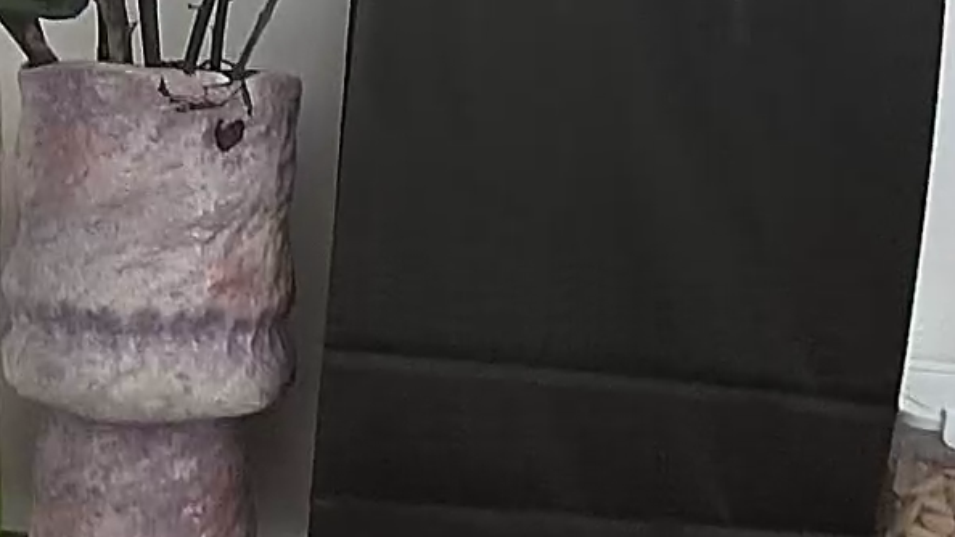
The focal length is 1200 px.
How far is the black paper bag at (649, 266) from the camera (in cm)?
51.0
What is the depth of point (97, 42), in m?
0.497
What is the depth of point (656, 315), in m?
0.497
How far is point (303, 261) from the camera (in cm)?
55.1
